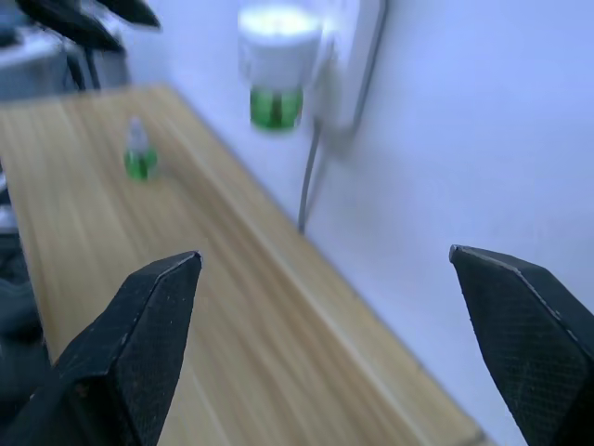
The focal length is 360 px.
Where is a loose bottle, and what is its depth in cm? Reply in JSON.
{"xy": [140, 158], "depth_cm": 49.6}
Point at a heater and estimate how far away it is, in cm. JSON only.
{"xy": [277, 45], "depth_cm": 25.0}
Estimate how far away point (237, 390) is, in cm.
33.2
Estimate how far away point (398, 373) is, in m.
0.367
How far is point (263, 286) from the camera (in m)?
0.416
